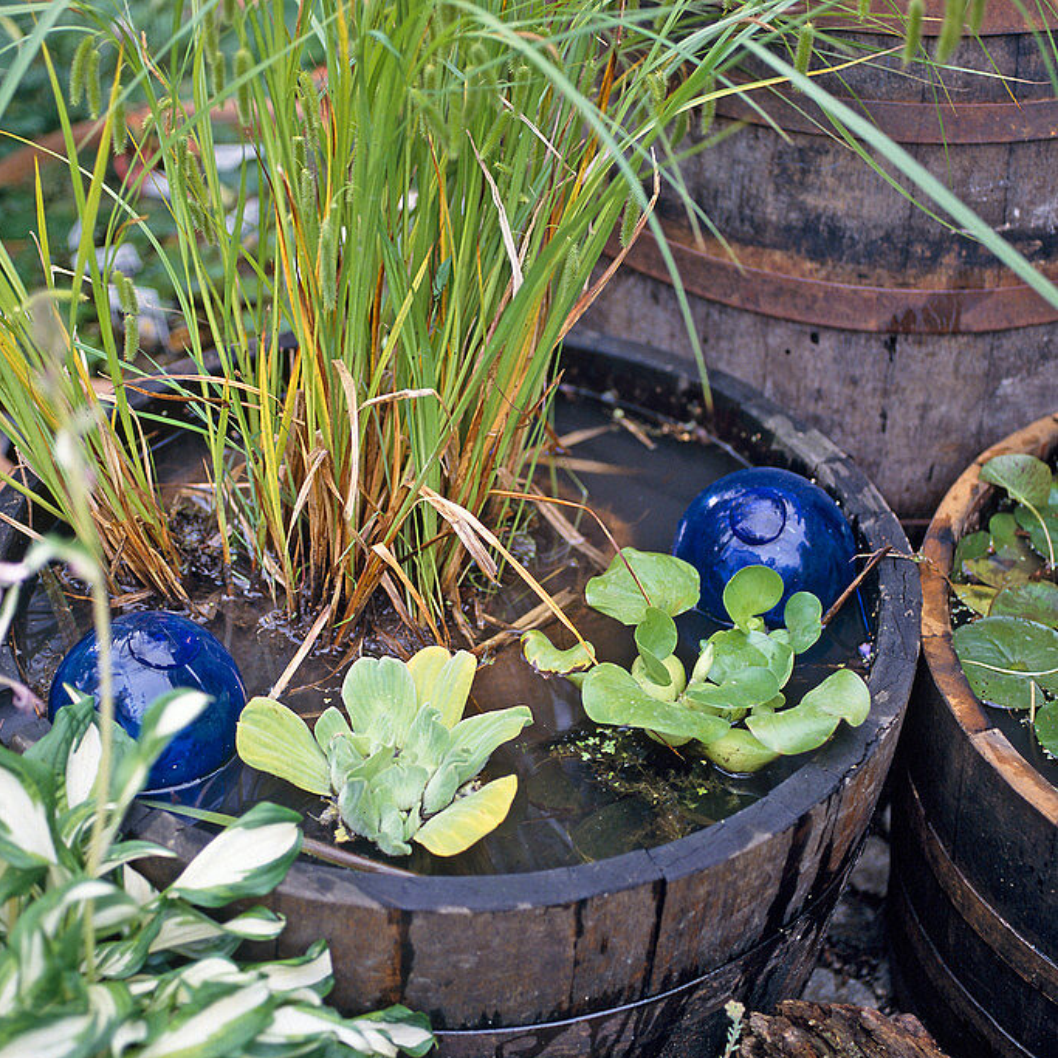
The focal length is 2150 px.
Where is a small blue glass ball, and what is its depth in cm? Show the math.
Position in the image: (155, 674)
Endpoints: (89, 634), (236, 745)
Apparent size = √((236 - 89)² + (745 - 634)²) = 184 px
Real size ≈ 12.2 cm
Depth = focal length × real size / apparent size = 2150 × 12.2 / 184 = 142.6 cm
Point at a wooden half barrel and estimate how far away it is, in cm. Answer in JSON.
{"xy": [625, 916], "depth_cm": 131.0}
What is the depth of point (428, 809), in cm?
140.1
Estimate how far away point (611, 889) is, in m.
1.298
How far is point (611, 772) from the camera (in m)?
1.480
